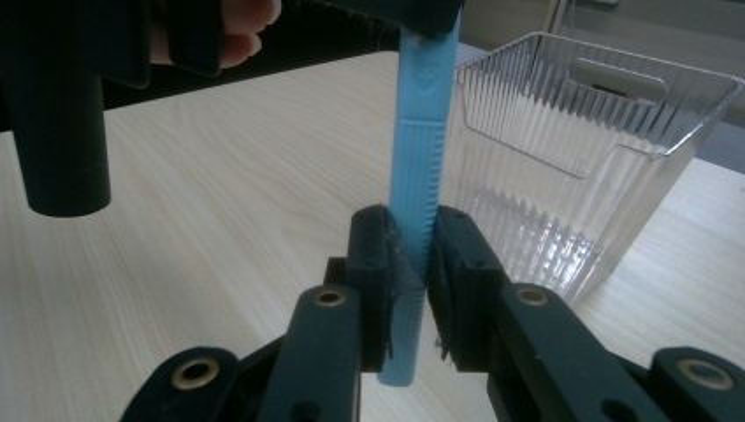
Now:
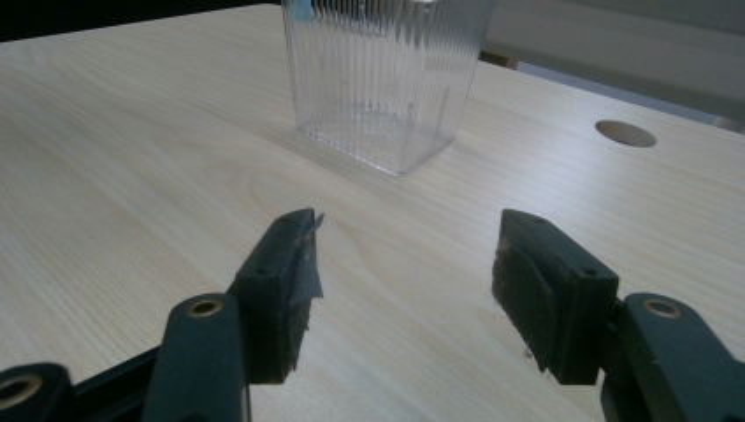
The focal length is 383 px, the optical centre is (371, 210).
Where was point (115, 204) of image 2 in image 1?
[244, 321]
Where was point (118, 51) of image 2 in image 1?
[251, 111]
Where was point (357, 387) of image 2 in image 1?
out of view
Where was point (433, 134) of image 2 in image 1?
[604, 266]
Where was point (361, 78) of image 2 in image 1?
[529, 206]
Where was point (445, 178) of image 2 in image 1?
[617, 324]
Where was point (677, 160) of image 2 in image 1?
out of view
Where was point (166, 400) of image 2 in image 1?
on the gripper
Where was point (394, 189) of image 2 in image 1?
hidden
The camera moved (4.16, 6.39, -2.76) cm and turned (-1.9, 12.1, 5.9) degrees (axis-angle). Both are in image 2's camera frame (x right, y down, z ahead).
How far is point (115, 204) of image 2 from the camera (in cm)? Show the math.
Same point in image 1: (244, 321)
Lens distortion: small
With the camera's turn undone = (244, 321) rotated by (1.9, -12.1, -5.9) degrees = (161, 335)
Parallax in y = 335 - 204 = 131 px
Pixels from centre = 335 - 210 = 125 px
Depth = (focal length * move down - pixels from centre * move ahead) / parallax = (383 * 6.39 - 125 * (-2.76)) / 131 = (2447.37 - (-345)) / 131 = 2792.37 / 131 = 21.3 cm
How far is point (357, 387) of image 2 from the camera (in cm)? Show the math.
Same point in image 1: out of view, so can't triangulate
Depth ≈ 14.4 cm
